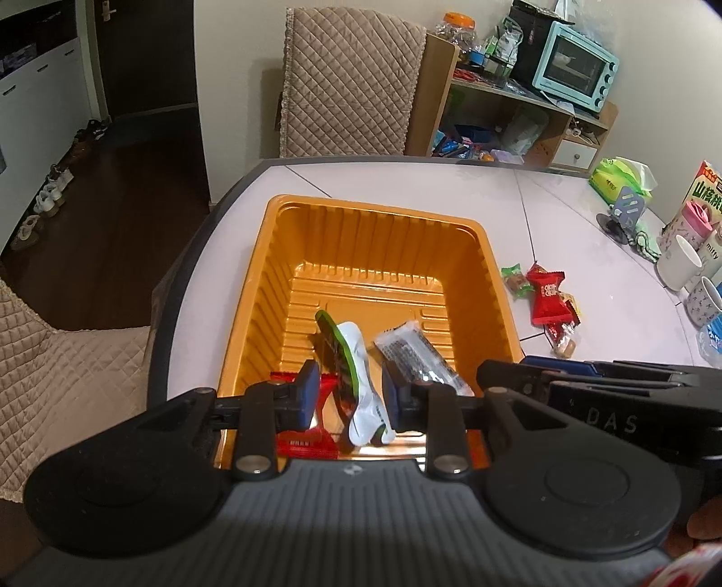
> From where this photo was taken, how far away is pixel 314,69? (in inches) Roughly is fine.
34in.
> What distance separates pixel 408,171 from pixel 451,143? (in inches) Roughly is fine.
27in.
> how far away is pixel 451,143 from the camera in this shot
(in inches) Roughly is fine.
41in.
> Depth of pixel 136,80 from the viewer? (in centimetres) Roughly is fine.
189cm.
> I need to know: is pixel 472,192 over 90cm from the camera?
No.
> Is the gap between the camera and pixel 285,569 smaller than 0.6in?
No.
